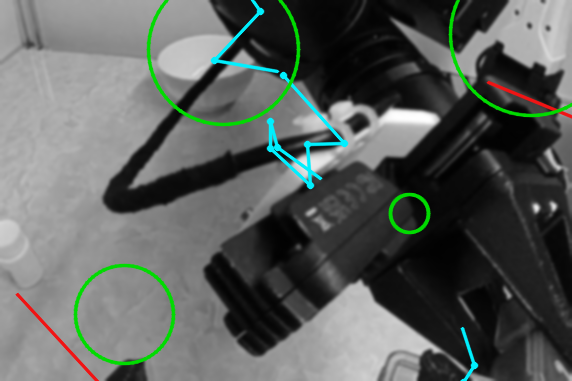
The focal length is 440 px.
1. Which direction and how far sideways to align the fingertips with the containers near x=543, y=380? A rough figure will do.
0.07 m to the right, roughly.
